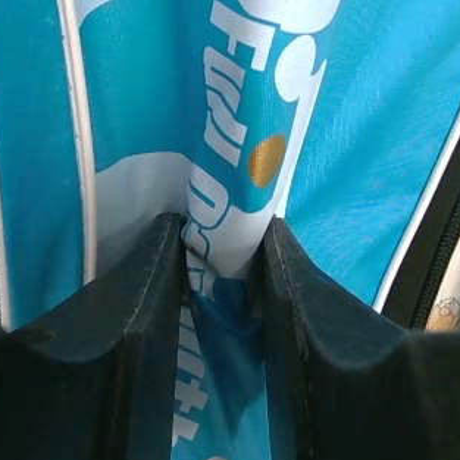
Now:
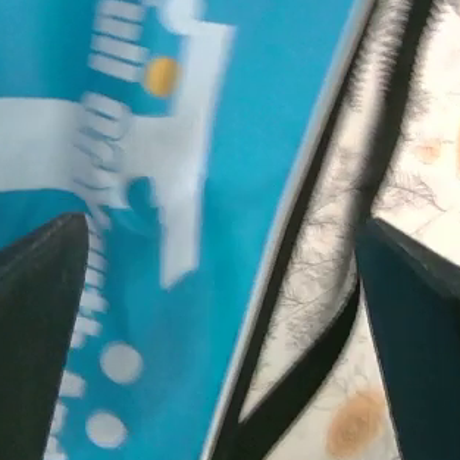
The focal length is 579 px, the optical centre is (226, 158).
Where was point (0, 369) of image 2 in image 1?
on the gripper
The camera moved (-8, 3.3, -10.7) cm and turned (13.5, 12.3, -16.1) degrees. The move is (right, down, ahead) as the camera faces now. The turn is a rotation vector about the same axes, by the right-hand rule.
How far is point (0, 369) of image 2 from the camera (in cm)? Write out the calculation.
Match in image 1: it moves with the camera, so can't triangulate
Estimated depth: about 9.5 cm
